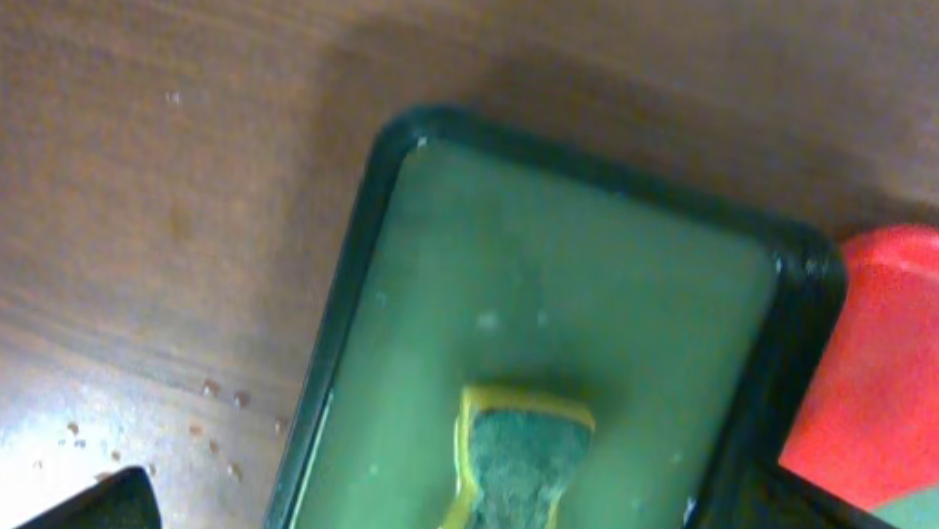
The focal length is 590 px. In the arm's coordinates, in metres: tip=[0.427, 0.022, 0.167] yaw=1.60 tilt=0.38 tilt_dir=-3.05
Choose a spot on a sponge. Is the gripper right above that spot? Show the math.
Sponge: at (520, 429)
Where the gripper would land: (459, 334)
Error right in the image ≈ 0.025 m
Error up in the image ≈ -0.036 m
Image right, in the arm's axes = (cos(yaw), sin(yaw)) = (cos(1.60), sin(1.60)) = (-0.029, 1.000)
Image up, in the arm's axes = (-sin(yaw), cos(yaw)) = (-1.000, -0.029)
Move = error right × image right + error up × image up = 0.025 × (-0.029, 1.000) + (-0.036) × (-1.000, -0.029) = (0.035, 0.026) m
Goal = tip + move = (0.427, 0.022) + (0.035, 0.026) = (0.462, 0.048) m
Length of the move = √(0.035² + 0.026²) = 0.044 m
Lined up (within 0.02 m)? 0.044 ≥ 0.02, so no
